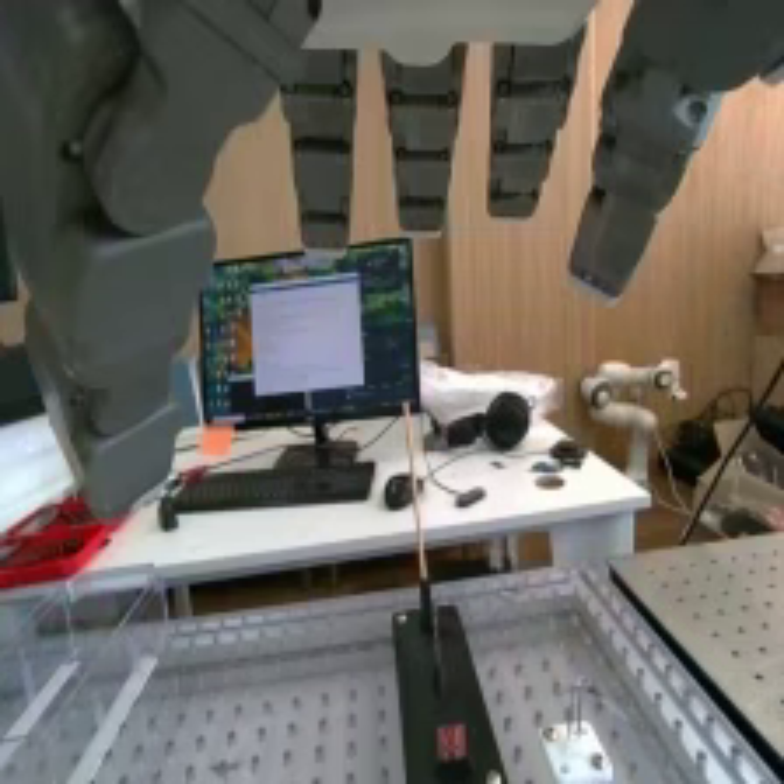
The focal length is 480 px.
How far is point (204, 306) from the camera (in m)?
1.209
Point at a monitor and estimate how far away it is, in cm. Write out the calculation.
Position in the image: (288, 337)
Edge pixels: (204, 346), (413, 334)
Size in the image = √((413 − 204)² + (346 − 334)²) = 209 px
True size ≈ 52.9 cm
Distance = focal length × true size ÷ size in the image = 480 × 52.9 ÷ 209 = 121.5 cm
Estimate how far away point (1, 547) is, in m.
0.885
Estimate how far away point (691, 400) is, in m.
3.054
